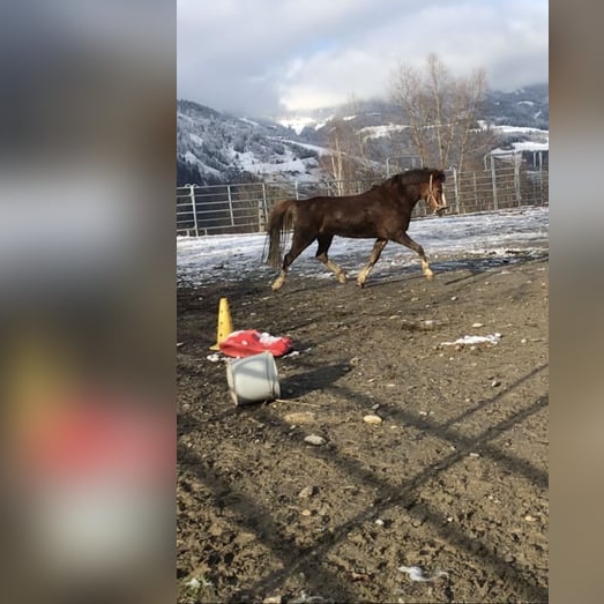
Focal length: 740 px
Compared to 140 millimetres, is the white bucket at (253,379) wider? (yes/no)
yes

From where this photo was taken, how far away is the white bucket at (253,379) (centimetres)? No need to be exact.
approx. 442 centimetres

